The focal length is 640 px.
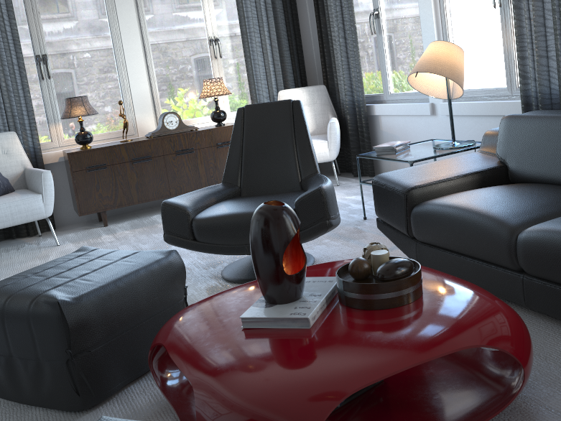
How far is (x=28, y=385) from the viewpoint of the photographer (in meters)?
2.14

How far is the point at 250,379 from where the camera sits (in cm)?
149

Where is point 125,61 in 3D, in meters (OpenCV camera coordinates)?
(-1.29, -1.24, 5.27)

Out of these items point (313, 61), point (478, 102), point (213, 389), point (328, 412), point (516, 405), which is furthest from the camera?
point (313, 61)

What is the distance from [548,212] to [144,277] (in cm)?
145

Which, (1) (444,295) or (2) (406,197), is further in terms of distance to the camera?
(2) (406,197)

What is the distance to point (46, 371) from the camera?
2084 millimetres

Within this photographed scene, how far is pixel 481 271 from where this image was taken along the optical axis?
2.38 m

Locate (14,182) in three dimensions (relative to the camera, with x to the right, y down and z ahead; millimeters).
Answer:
(-1969, -209, 4807)

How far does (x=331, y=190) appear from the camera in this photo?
2.92 metres

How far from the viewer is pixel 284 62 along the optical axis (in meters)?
5.65

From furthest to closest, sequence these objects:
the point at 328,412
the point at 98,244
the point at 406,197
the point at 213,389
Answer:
the point at 98,244 → the point at 406,197 → the point at 213,389 → the point at 328,412

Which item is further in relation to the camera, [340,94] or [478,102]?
[340,94]

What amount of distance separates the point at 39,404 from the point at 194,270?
1359 mm

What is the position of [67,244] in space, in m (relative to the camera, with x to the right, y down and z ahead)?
(-1.48, 0.23, 4.52)

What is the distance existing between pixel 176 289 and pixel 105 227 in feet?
8.87

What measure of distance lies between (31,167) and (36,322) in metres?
3.11

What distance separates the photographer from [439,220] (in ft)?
8.28

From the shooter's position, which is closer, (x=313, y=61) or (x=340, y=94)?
(x=340, y=94)

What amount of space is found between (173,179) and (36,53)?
1.45 m

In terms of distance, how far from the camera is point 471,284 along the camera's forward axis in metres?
1.87

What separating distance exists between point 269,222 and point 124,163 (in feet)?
11.2

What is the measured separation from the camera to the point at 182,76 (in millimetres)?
5491
